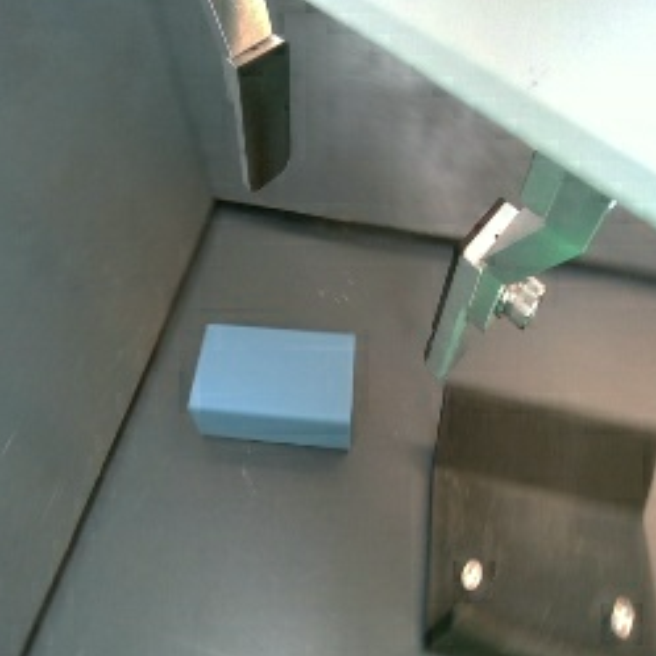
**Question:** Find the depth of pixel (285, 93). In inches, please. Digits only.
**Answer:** 6.1

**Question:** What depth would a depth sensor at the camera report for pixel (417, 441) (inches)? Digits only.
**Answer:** 10.6

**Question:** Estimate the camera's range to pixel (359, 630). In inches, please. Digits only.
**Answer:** 8.7

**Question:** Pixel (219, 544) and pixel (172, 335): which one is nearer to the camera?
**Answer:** pixel (219, 544)

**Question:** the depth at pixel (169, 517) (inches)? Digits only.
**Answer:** 9.9

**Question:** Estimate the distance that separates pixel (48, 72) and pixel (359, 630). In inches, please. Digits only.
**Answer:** 13.1

